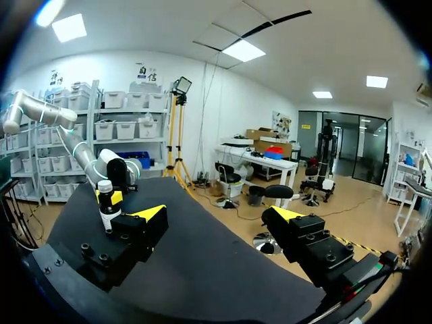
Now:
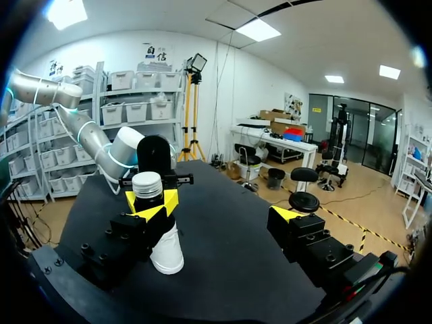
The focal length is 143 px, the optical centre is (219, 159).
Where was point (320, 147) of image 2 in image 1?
[309, 163]
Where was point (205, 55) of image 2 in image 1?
[191, 77]
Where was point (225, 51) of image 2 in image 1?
[211, 72]
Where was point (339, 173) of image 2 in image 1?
[324, 188]
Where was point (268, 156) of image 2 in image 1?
[253, 174]
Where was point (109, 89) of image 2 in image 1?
[103, 106]
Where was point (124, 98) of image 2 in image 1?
[116, 116]
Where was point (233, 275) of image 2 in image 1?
[156, 258]
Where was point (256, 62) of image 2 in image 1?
[244, 82]
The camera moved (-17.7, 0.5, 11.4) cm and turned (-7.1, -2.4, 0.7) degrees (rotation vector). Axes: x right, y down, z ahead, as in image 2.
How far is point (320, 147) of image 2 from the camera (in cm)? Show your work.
Match in image 1: (309, 163)
Lens distortion: too large to triangulate
Depth: about 428.8 cm
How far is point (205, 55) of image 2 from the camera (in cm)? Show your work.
Match in image 1: (191, 77)
Lens distortion: too large to triangulate
Depth: about 208.3 cm
